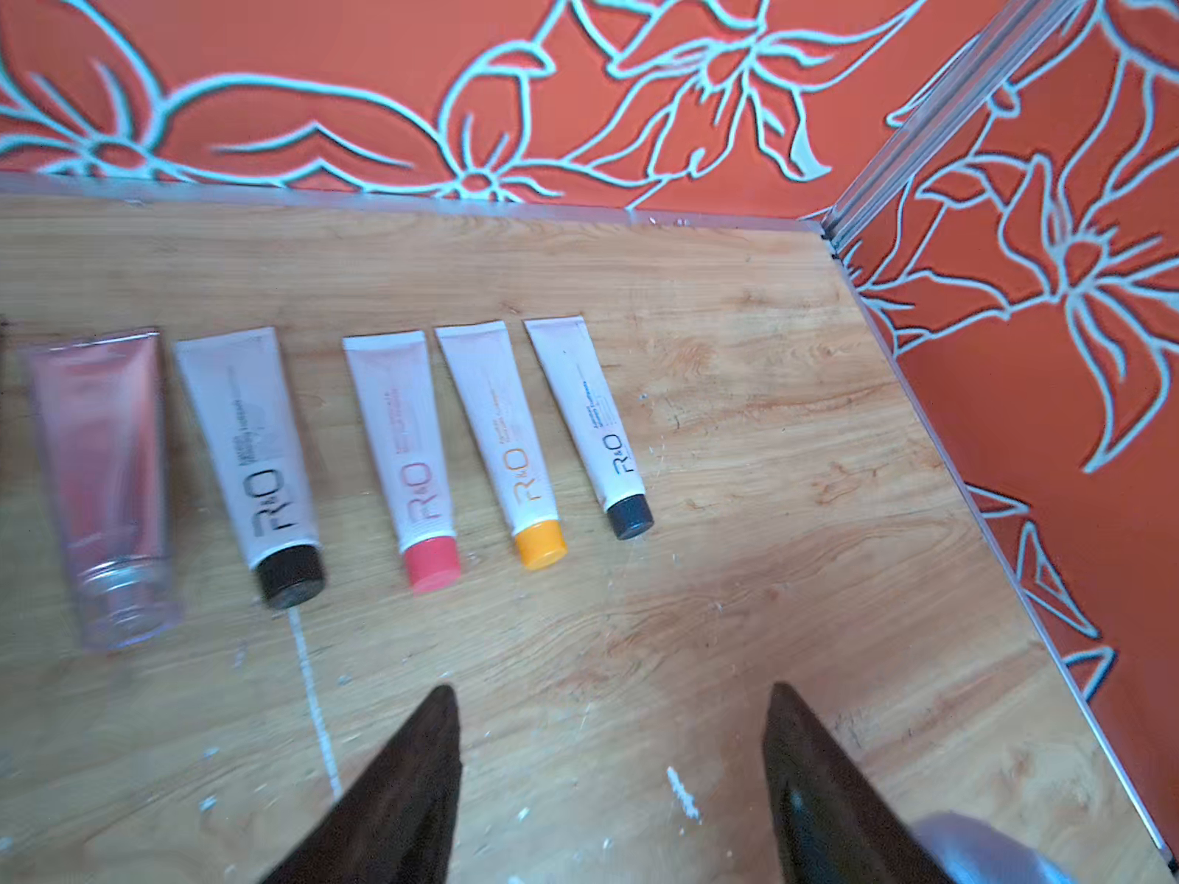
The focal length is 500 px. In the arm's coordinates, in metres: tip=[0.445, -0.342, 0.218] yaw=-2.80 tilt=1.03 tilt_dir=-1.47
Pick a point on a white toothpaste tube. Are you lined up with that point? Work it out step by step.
White toothpaste tube: pixel (565, 348)
Going straight down, the gripper lands at: (468, 723)
Error right in the image ≈ 0.041 m
Error up in the image ≈ 0.234 m
Image right, in the arm's axes = (cos(yaw), sin(yaw)) = (cos(-2.80), sin(-2.80)) = (-0.942, -0.335)
Image up, in the arm's axes = (-sin(yaw), cos(yaw)) = (0.335, -0.942)
Move = error right * image right + error up * image up = 0.041 * (-0.942, -0.335) + 0.234 * (0.335, -0.942) = (0.040, -0.234) m
Target = tip + move = (0.445, -0.342) + (0.040, -0.234) = (0.485, -0.576) m
Distance to move = sqrt(0.040^2 + (-0.234)^2) = 0.237 m
Lined up (within 0.02 m)? 0.237 >= 0.02, so no
